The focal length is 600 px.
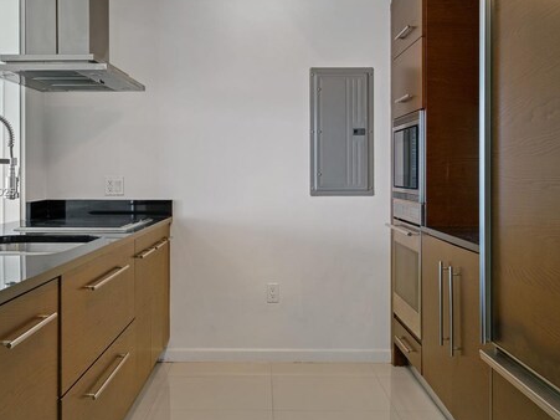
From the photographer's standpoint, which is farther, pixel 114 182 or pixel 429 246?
pixel 114 182

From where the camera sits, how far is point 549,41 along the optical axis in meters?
1.39

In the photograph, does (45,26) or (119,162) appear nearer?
(45,26)

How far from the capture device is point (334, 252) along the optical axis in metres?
3.68

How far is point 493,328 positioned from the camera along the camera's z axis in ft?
5.73

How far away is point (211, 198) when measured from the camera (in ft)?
11.9

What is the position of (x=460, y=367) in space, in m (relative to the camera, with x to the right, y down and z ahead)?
(0.71, 0.62, 2.41)

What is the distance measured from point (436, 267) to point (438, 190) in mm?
475

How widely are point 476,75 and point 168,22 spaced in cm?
180

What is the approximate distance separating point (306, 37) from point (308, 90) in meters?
0.32

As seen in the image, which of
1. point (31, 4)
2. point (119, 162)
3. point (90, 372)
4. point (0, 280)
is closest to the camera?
point (0, 280)

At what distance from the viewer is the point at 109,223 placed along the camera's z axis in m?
3.19

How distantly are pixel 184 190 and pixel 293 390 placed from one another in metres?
1.32

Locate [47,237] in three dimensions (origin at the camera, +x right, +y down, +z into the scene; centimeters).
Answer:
(-102, 12, 259)

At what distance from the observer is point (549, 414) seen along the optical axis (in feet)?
4.68

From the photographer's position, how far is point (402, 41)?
11.0 ft

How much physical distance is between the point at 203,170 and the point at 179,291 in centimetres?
75

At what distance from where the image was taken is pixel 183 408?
2.93 m

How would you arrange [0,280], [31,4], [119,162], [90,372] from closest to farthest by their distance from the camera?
[0,280] → [90,372] → [31,4] → [119,162]

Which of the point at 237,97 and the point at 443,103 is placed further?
the point at 237,97

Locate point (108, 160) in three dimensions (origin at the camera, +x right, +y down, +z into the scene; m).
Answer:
(-1.04, -0.30, 3.61)

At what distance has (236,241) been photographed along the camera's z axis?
3657mm

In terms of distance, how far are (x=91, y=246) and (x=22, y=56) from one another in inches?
43.4
